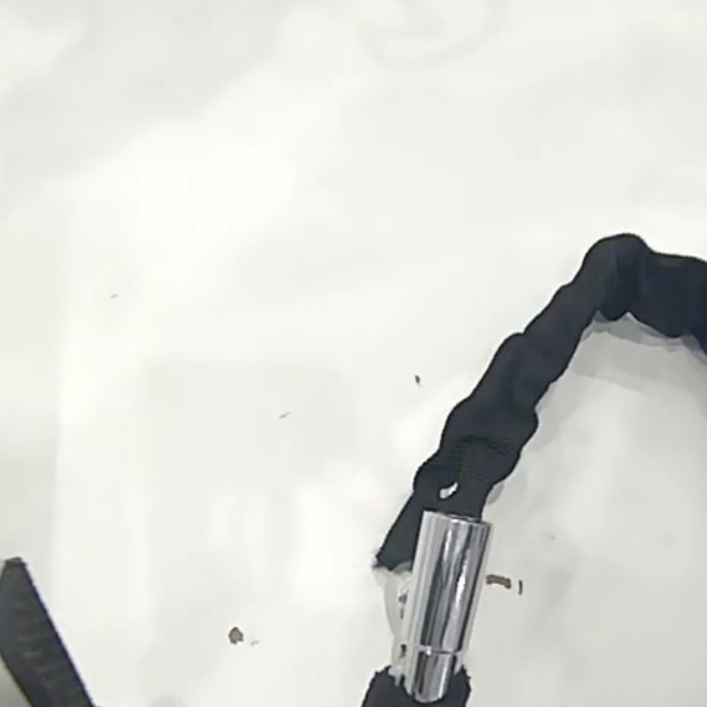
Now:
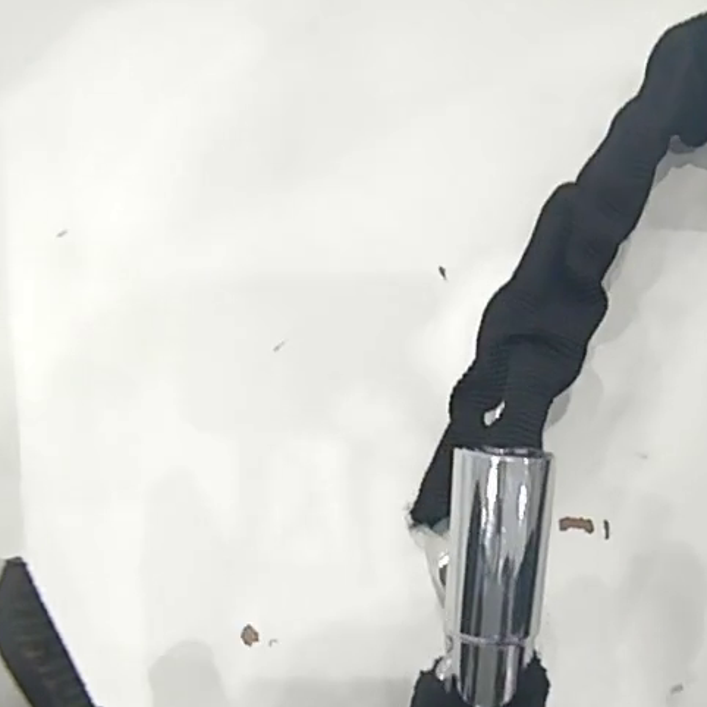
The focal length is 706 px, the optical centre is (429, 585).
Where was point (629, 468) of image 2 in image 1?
[541, 545]
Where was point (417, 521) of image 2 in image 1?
[380, 563]
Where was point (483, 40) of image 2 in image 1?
[467, 212]
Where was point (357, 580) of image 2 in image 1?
[327, 602]
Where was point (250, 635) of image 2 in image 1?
[235, 635]
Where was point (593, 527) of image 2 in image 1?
[511, 584]
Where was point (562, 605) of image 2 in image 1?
[483, 638]
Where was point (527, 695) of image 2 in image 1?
[454, 694]
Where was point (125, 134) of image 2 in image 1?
[175, 227]
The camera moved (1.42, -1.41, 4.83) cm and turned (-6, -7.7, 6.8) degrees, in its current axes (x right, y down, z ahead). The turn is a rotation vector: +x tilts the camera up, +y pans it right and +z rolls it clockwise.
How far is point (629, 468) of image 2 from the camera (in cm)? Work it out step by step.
In image 1: (541, 545)
Lens distortion: small
Without the rotation = (541, 545) rotated by (6, 7.7, -6.8) degrees = (633, 448)
Disparity in y = 448 - 468 = -20 px
Pixels from centre = 448 - 585 = -137 px
Depth = (focal length * move down - pixels from centre * move ahead) / disparity = (706 * (-1.41) - (-137) * 4.83) / (-20) = (-995.46 - (-661.71)) / (-20) = -333.75 / (-20) = 16.7 cm
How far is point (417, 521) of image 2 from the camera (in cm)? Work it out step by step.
In image 1: (380, 563)
Lens distortion: small
Without the rotation = (380, 563) rotated by (6, 7.7, -6.8) degrees = (468, 489)
Disparity in x = 468 - 417 = 51 px
Pixels from centre = 468 - 429 = 39 px
Depth = (focal length * move right - pixels from centre * move ahead) / disparity = (706 * 1.42 - 39 * 4.83) / 51 = (1002.52 - 188.37) / 51 = 814.15 / 51 = 16.0 cm
